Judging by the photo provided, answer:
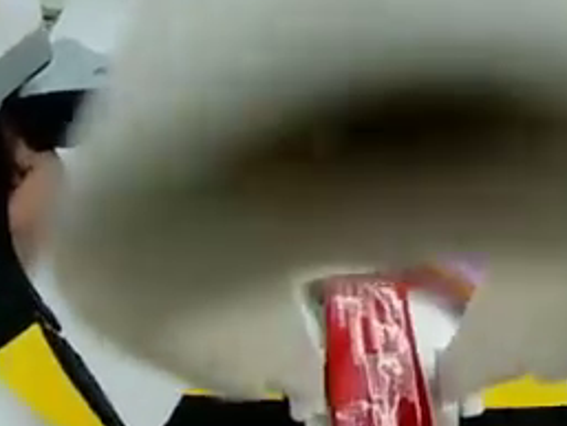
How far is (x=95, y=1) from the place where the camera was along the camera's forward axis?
0.46 m

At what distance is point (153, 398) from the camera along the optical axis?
0.473ft

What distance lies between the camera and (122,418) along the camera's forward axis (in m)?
0.14

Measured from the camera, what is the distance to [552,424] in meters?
0.07

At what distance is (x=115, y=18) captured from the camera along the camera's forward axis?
403 mm
